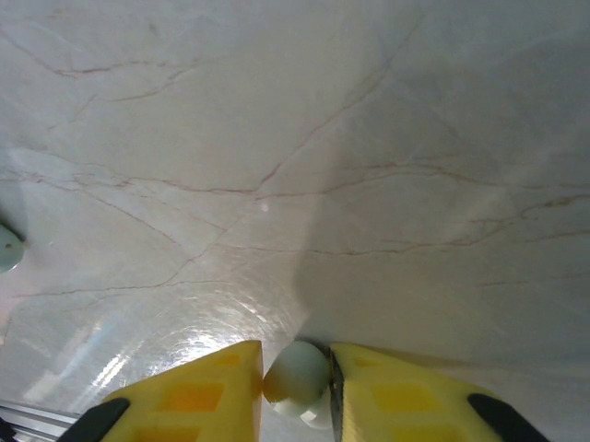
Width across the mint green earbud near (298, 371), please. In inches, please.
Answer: 0.6 inches
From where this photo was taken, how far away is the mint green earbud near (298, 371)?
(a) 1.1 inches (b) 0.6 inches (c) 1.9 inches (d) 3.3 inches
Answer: (d) 3.3 inches
